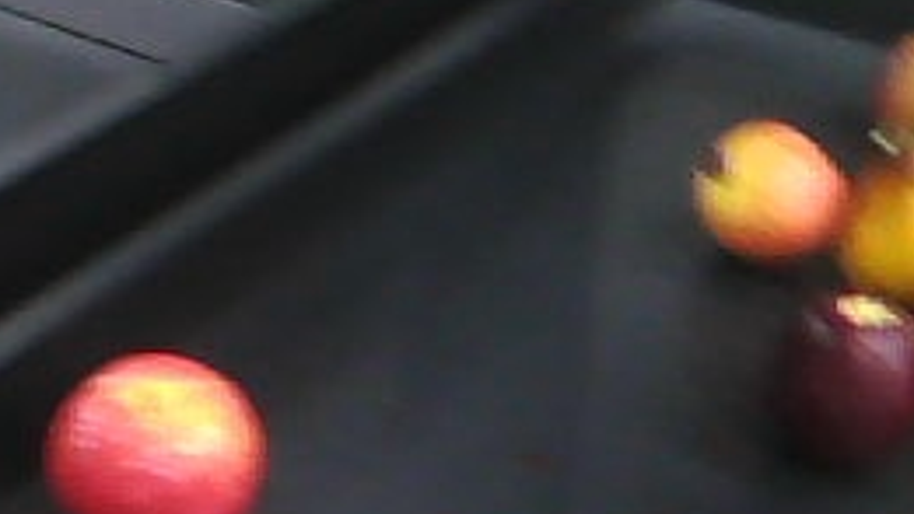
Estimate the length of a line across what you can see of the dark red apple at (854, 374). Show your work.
Real size ≈ 8.4 cm
Endpoints: (854, 291), (854, 466)
Size in the image = 466 - 291 = 175 px
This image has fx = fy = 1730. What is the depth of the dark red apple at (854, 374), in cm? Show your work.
Depth = focal length · real size / size in the image = 1730 · 8.4 / 175 = 83.0 cm
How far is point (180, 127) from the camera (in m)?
1.052
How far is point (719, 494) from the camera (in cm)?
84.9
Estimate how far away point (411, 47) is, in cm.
122.5
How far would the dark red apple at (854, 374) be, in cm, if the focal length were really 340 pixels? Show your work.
Depth = focal length · real size / size in the image = 340 · 8.4 / 175 = 16.3 cm
